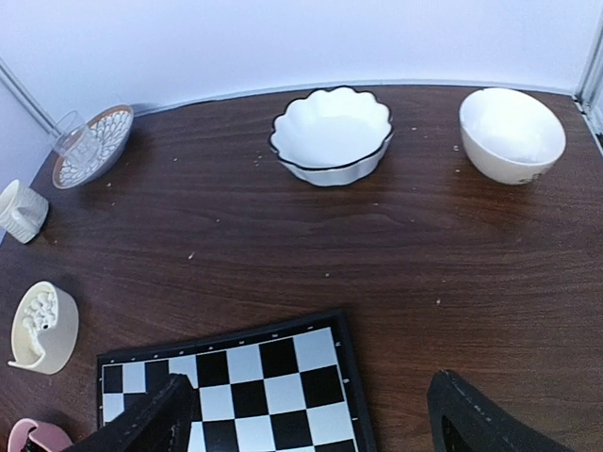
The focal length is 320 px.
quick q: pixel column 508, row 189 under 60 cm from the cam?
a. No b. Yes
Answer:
b.
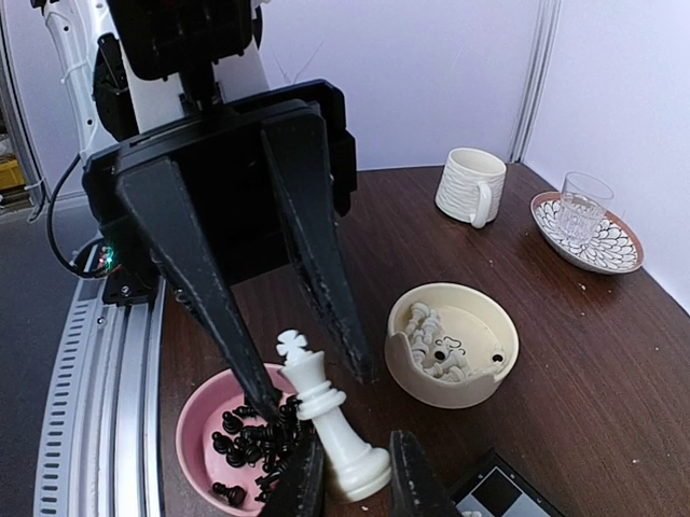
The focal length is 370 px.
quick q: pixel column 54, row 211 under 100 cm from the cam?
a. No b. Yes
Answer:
b.
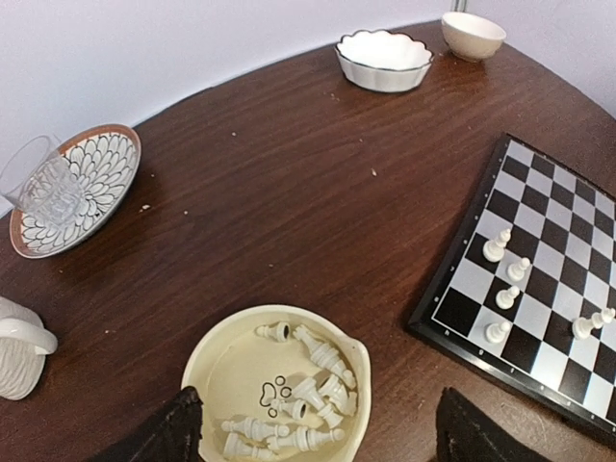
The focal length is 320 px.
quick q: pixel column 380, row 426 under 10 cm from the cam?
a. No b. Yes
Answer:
a.
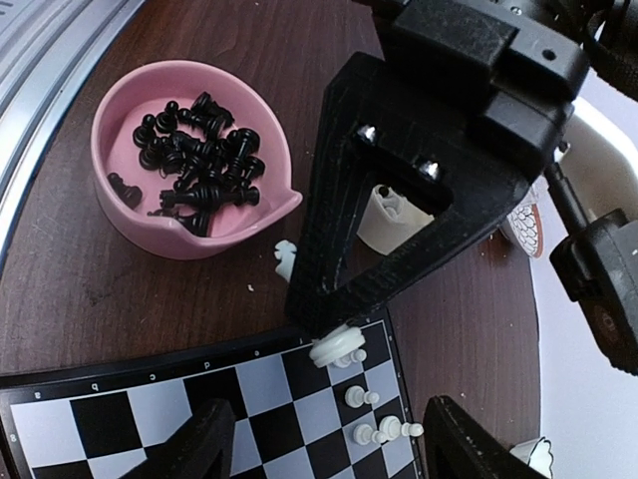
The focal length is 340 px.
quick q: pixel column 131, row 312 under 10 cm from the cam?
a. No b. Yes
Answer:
a.
